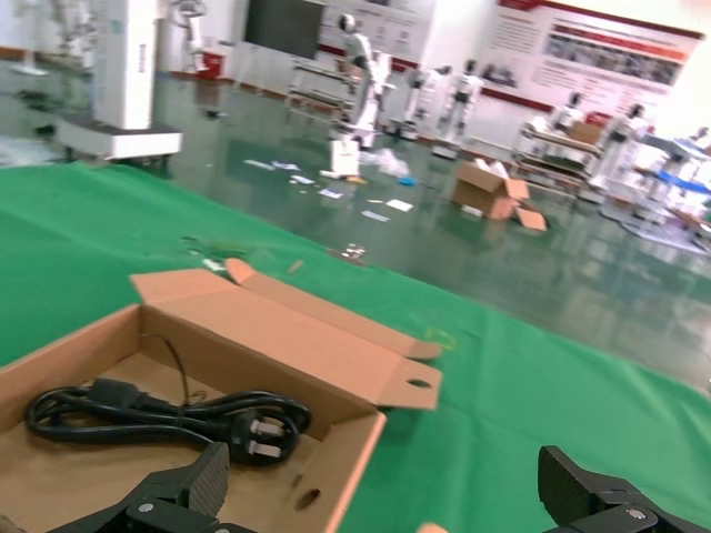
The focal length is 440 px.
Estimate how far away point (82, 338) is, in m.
0.34
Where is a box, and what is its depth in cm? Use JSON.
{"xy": [482, 189], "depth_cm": 397.7}
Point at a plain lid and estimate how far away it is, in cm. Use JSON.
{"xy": [272, 330], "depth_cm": 44.5}
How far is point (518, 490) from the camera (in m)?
0.38
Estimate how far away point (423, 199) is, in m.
4.10
